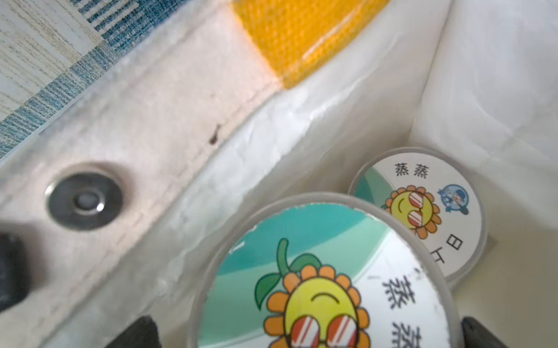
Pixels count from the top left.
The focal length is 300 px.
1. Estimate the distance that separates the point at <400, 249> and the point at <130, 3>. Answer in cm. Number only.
51.5
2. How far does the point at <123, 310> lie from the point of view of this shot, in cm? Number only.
9.7
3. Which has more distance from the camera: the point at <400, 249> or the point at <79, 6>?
point at <79, 6>
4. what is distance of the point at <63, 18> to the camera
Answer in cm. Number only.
42.1
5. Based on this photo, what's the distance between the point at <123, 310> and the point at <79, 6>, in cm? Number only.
46.3
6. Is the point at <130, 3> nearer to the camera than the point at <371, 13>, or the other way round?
point at <371, 13>
